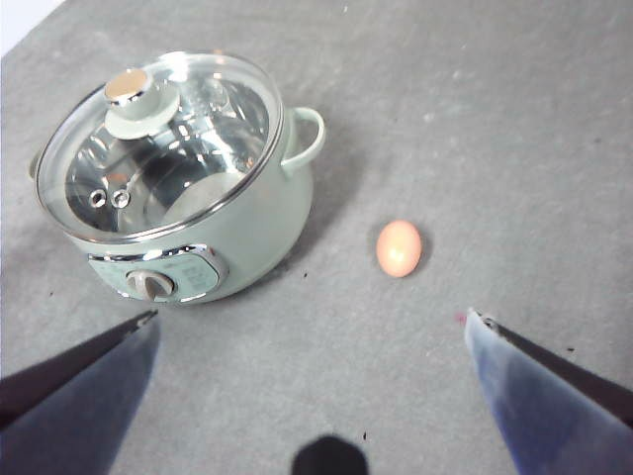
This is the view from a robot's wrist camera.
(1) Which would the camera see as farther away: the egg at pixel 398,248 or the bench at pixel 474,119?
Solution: The bench
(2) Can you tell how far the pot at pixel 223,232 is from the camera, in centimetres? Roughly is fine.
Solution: 37 cm
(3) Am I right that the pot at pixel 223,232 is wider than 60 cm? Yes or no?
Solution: No
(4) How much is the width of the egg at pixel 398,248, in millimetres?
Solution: 45 mm
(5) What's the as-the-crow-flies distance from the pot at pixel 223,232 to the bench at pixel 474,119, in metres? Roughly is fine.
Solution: 0.33 m
